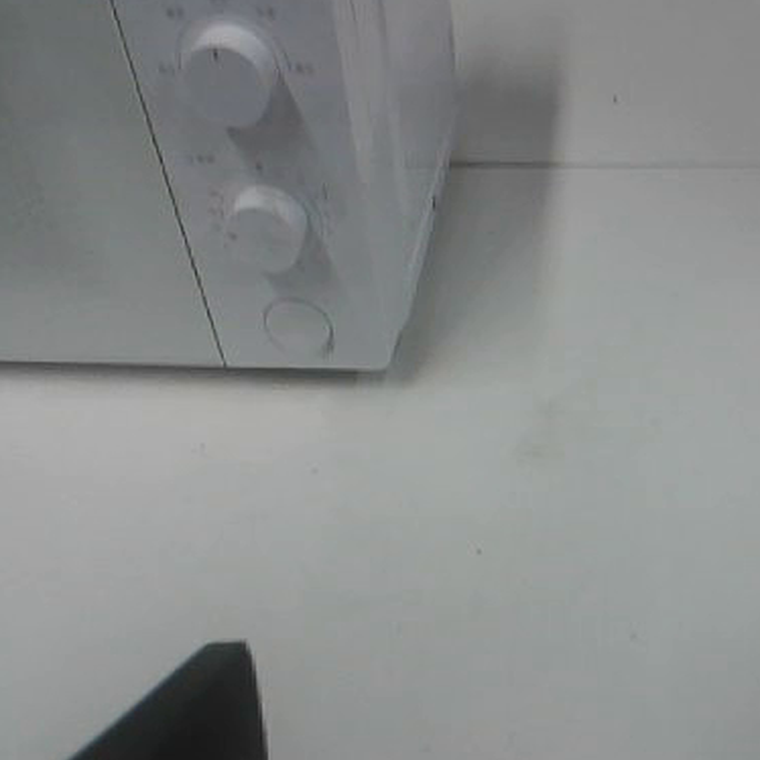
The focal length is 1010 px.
**Which horizontal and vertical shift centers the end effector on the microwave at (122,175), in centimetres? Return JSON. Positive means right and down.**
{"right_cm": -17.0, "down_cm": -1.6}

